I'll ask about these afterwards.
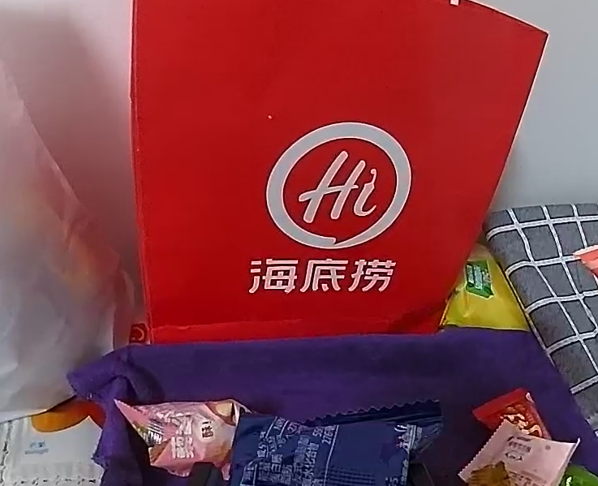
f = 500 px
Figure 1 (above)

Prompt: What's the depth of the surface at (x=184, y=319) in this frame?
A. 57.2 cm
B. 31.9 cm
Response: B

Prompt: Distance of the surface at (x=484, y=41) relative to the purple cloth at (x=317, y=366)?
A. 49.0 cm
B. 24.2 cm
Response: B

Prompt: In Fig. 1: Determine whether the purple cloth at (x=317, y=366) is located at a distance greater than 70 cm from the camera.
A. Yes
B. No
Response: B

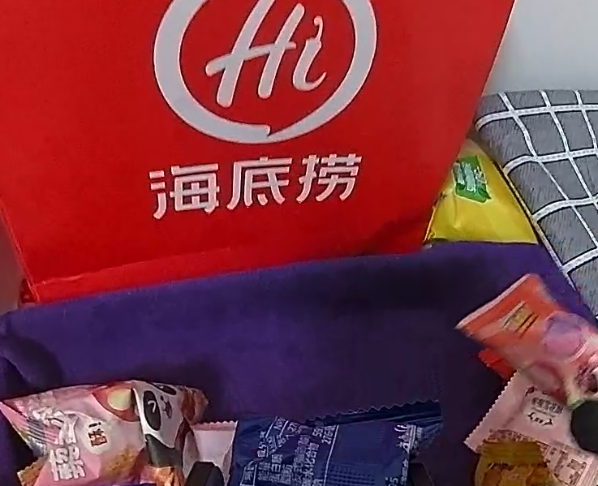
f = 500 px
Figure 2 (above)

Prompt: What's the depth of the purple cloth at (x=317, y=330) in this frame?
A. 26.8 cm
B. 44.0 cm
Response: A

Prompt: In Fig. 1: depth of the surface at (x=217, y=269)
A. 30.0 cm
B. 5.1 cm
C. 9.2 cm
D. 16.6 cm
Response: A

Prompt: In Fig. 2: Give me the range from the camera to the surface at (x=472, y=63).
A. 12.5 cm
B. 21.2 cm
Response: B

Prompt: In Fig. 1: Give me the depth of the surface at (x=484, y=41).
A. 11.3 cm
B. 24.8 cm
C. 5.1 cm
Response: B

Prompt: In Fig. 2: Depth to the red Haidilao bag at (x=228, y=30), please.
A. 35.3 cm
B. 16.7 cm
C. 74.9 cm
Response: B

